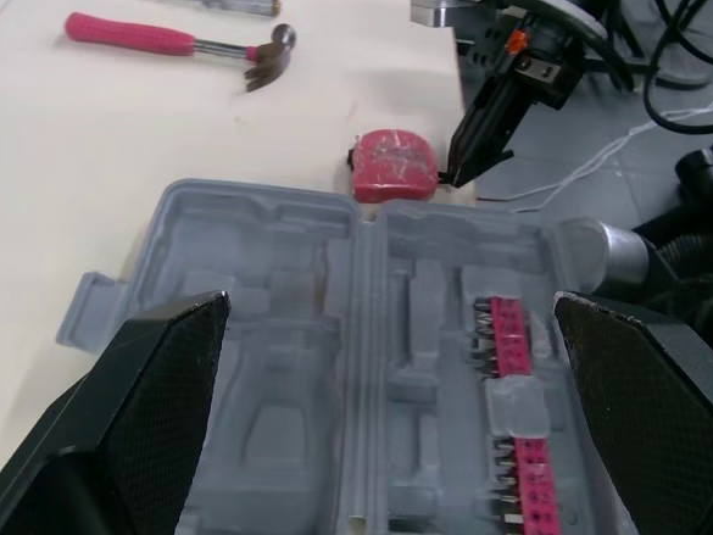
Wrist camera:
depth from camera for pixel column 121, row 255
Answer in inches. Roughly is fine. Roughly 11 inches.
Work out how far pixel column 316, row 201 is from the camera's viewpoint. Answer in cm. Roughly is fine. Looks like 29 centimeters.
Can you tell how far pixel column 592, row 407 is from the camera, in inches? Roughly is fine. About 3 inches.
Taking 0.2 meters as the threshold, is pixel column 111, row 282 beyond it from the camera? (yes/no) Yes
